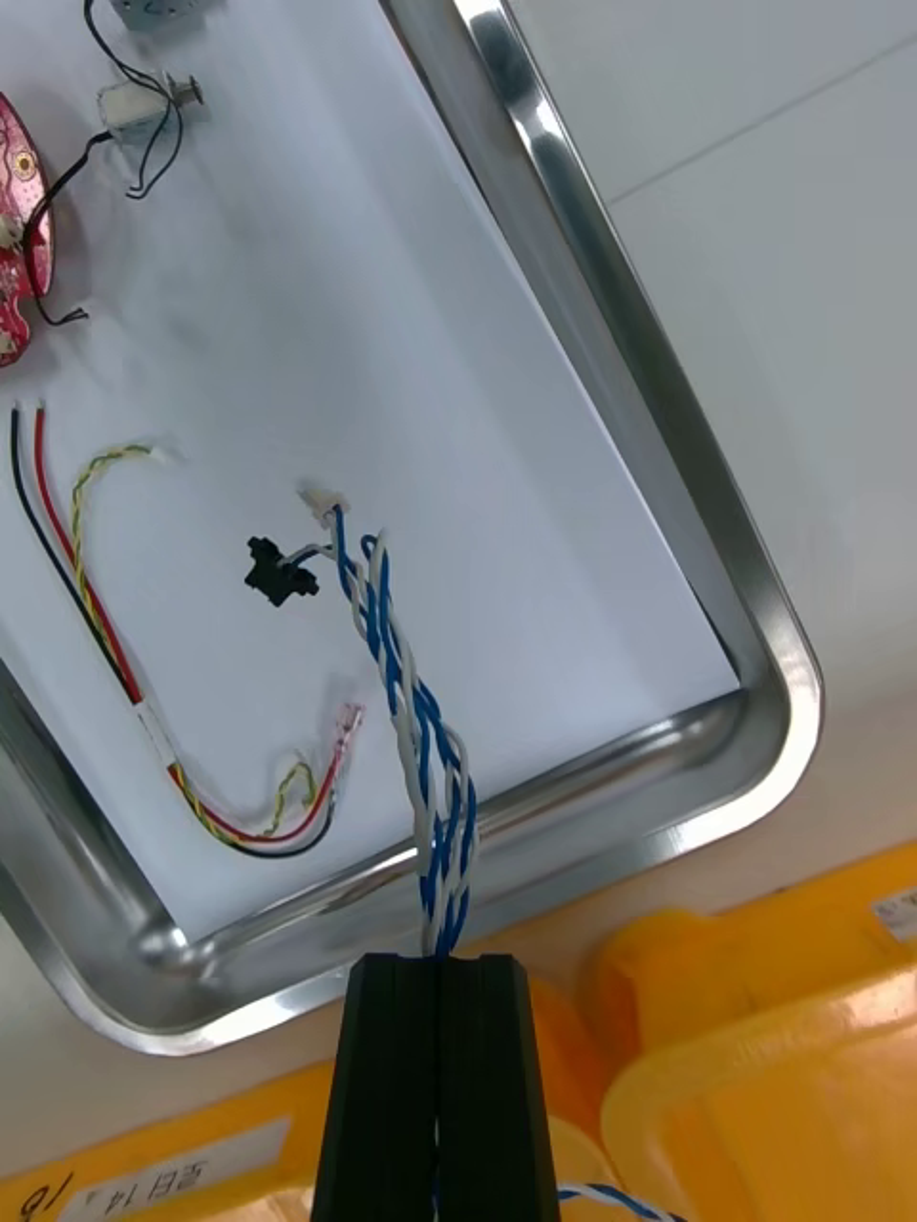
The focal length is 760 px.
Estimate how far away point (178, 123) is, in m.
0.215
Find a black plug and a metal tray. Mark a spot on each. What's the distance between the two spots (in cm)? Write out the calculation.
Black plug: at (272, 569), depth ≈ 24.0 cm
Metal tray: at (71, 892), depth ≈ 25.0 cm
Offset across the image ≈ 12.8 cm
Depth offset = 25.0 - 24.0 = 1.0 cm
Total distance = √(offset across the image² + depth offset²) = √(12.8² + 1.0²) = 12.8 cm
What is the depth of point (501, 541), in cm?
23.2
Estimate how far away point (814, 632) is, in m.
0.234
